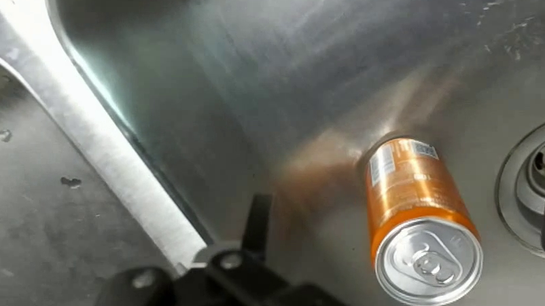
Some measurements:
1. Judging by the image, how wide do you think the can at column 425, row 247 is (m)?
0.050 m.
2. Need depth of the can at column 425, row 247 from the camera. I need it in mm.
248 mm.
